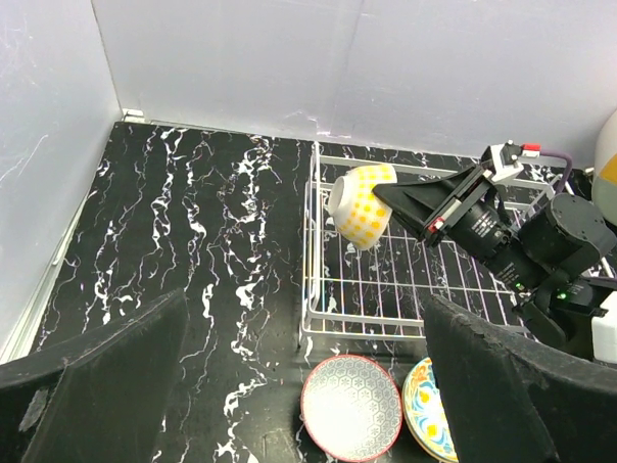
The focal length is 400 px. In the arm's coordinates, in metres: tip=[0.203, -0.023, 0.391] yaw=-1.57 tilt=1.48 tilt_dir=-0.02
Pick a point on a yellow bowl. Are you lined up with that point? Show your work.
Yellow bowl: at (361, 215)
Where the gripper would land if lowered straight down: (251, 451)
Offset right in the image: about 0.105 m
Offset up in the image: about 0.244 m
Image right, in the arm's axes = (cos(yaw), sin(yaw)) = (cos(-1.57), sin(-1.57)) = (0.001, -1.000)
Image up, in the arm's axes = (-sin(yaw), cos(yaw)) = (1.000, 0.001)
Move = offset right * image right + offset up * image up = 0.105 * (0.001, -1.000) + 0.244 * (1.000, 0.001) = (0.244, -0.105) m
New position = tip + move = (0.203, -0.023) + (0.244, -0.105) = (0.447, -0.128) m
Length of the move = sqrt(0.244^2 + (-0.105)^2) = 0.266 m
Lined up (within 0.02 m)? 0.266 >= 0.02, so no
